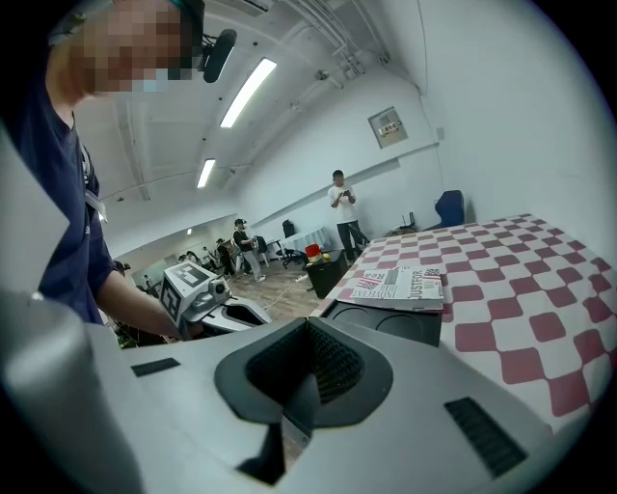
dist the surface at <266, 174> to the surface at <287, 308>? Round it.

Somewhere around 131 in.

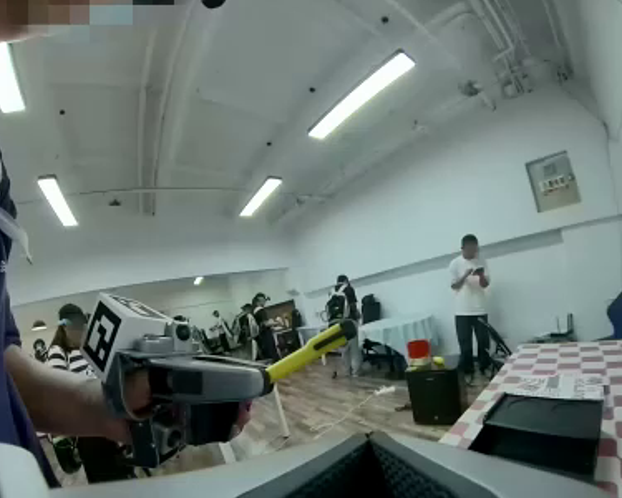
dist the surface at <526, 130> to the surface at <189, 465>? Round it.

Somewhere around 184 in.

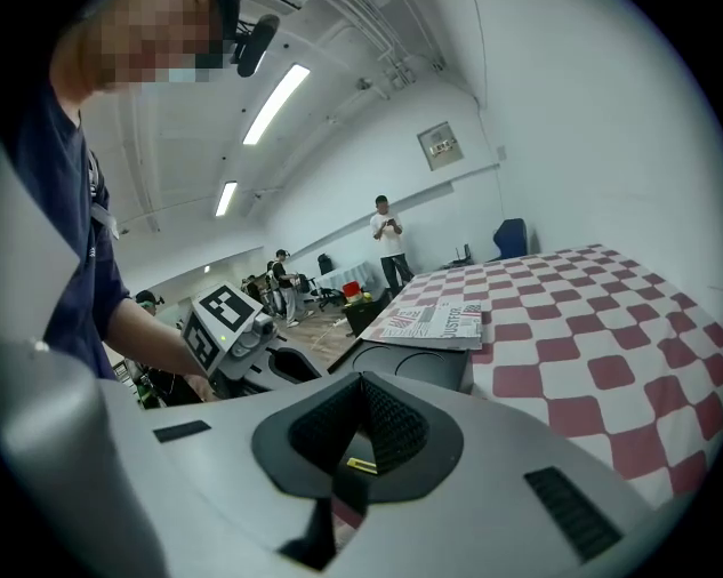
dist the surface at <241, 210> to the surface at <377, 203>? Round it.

Somewhere around 167 in.

